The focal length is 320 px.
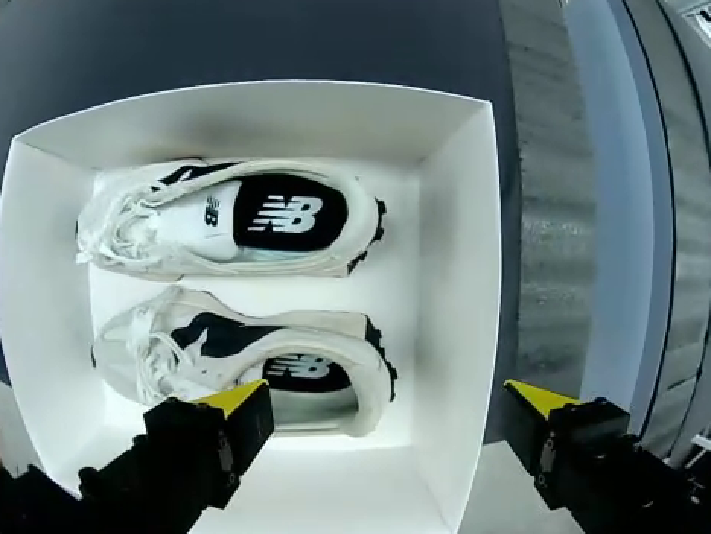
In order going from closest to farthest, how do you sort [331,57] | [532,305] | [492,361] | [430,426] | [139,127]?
[492,361] < [139,127] < [430,426] < [331,57] < [532,305]

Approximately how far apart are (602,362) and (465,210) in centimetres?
56.3

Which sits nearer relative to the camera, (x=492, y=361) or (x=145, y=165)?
(x=492, y=361)

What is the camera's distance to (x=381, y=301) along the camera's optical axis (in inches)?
11.75

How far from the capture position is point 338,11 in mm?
284

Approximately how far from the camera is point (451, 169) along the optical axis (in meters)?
0.218

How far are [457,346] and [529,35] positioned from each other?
412 millimetres

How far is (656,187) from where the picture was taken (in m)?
0.380

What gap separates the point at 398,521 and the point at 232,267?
0.228m

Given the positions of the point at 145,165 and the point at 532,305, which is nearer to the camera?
the point at 145,165

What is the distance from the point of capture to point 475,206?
0.591 feet

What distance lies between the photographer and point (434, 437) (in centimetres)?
24.0

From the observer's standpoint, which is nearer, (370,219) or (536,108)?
(370,219)

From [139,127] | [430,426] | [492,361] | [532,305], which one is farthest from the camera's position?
[532,305]

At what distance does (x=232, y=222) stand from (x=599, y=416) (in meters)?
0.207

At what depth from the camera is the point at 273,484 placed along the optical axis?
23.9 centimetres

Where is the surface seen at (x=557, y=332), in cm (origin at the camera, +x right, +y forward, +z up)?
(23.8, 32.1, -7.9)

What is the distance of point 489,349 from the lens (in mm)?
163

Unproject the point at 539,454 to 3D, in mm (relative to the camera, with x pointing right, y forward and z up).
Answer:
(50, 68, -53)

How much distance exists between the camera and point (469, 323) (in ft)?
0.621

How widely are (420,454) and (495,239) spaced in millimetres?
226

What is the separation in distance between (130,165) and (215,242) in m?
0.187

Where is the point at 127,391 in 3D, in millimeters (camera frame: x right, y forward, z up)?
(-206, 217, -109)
